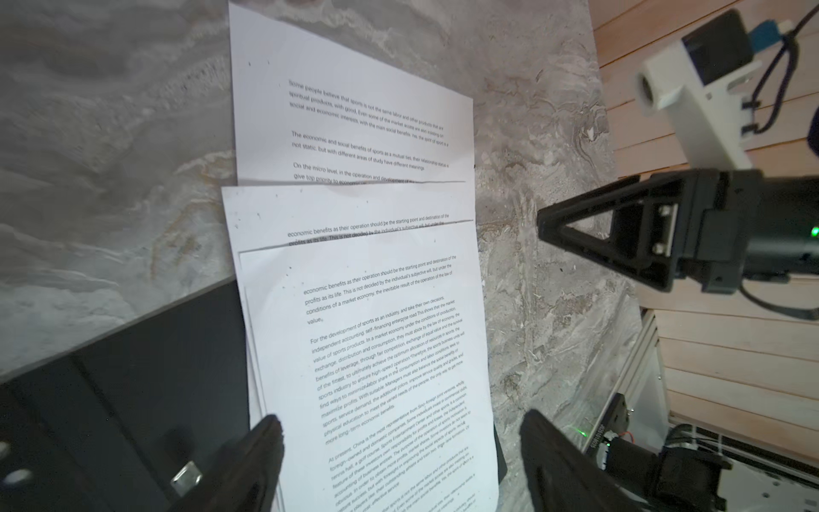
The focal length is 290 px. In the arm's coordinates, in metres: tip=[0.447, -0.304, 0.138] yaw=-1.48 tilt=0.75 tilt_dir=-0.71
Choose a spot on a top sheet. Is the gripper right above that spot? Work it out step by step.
Top sheet: at (376, 309)
Going straight down, the gripper lands at: (298, 350)
Offset right in the picture ≈ 0.060 m
Offset up in the picture ≈ 0.022 m
Picture right, in the arm's axes = (cos(yaw), sin(yaw)) = (cos(-1.48), sin(-1.48)) = (0.091, -0.996)
Picture up, in the arm's axes = (-sin(yaw), cos(yaw)) = (0.996, 0.091)
Move = offset right × picture right + offset up × picture up = 0.060 × (0.091, -0.996) + 0.022 × (0.996, 0.091) = (0.027, -0.058) m
New position = tip + move = (0.447, -0.304) + (0.027, -0.058) = (0.474, -0.362) m
Length of the move = √(0.027² + (-0.058)²) = 0.064 m
Lined up (within 0.02 m)? 0.064 ≥ 0.02, so no
